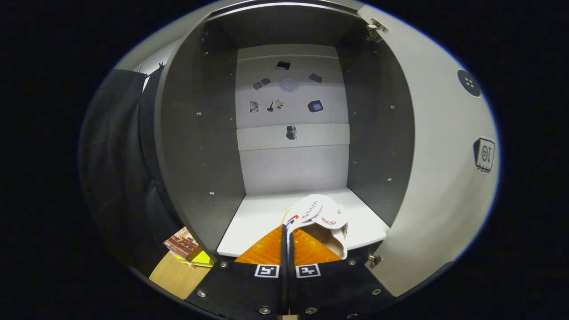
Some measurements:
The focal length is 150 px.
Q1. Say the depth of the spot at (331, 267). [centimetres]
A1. Approximately 6.3 centimetres.

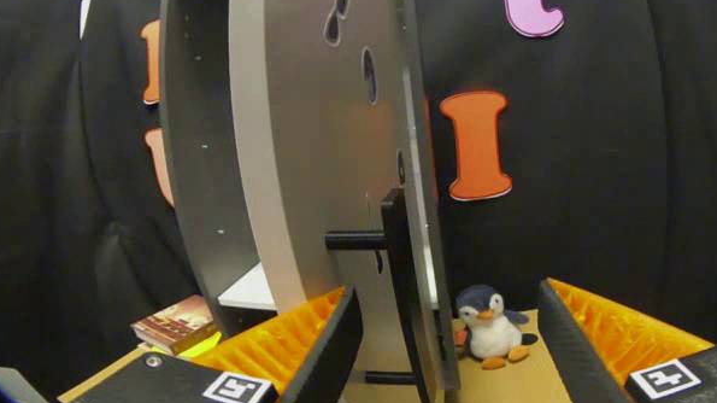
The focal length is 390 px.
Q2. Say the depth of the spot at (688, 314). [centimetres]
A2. Approximately 80.4 centimetres.

